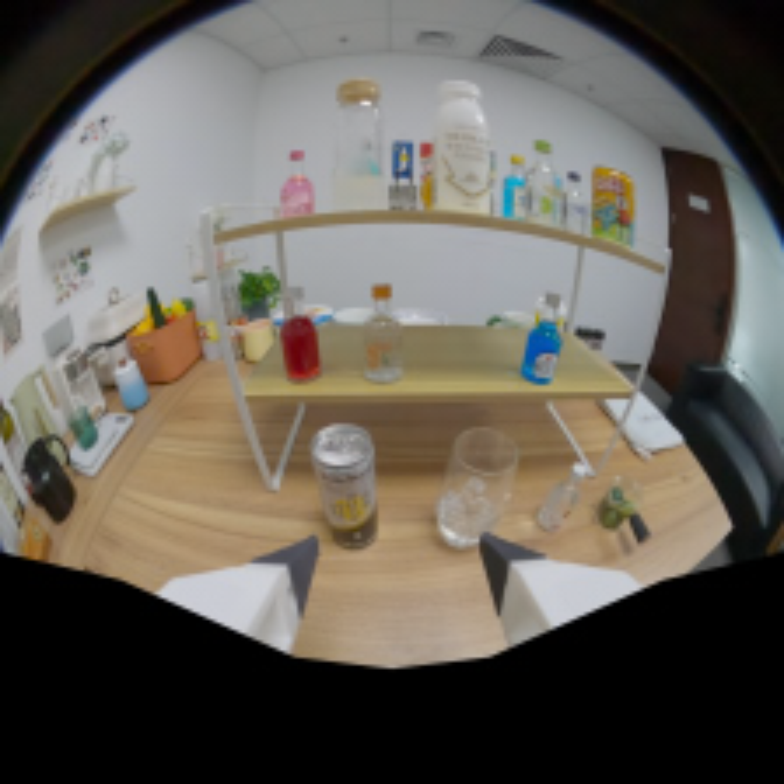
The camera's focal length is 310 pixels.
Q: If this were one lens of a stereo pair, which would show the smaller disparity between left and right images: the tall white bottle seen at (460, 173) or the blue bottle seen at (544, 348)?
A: The blue bottle
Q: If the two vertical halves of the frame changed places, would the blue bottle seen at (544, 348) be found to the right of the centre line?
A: No
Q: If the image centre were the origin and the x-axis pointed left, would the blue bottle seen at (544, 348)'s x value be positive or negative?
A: Negative
